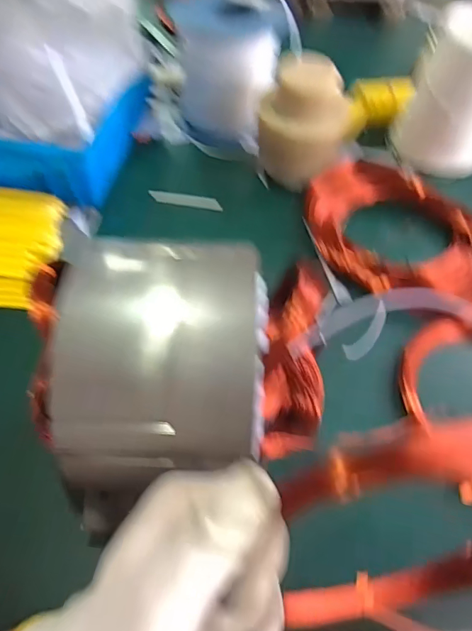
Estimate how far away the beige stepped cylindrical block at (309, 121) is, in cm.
51.6
